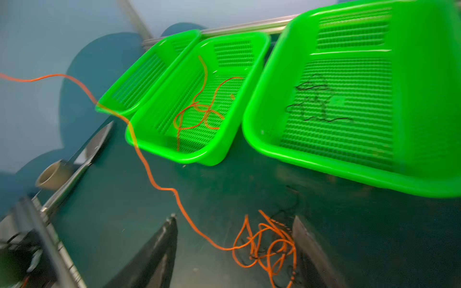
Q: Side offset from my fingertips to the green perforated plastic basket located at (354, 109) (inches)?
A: right 9.5
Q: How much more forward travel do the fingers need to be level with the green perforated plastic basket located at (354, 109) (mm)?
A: 245
